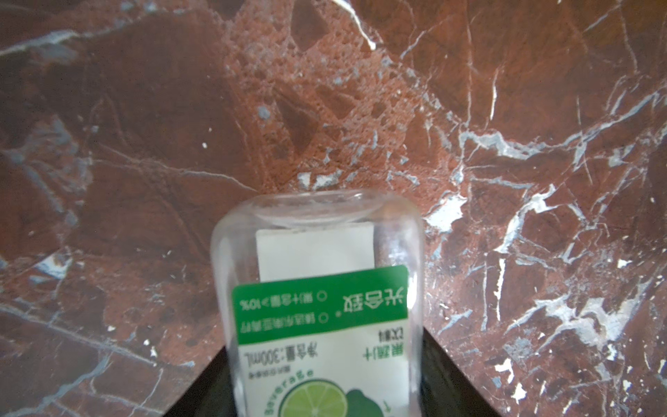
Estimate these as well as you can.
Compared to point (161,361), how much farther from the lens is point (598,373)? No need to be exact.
41 millimetres.
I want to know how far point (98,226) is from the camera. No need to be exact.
96 millimetres.
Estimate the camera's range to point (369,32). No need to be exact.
96 millimetres.
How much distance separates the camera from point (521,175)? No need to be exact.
117 millimetres.
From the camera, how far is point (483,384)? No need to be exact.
140 millimetres.
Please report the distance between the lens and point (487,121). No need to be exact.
110 millimetres.
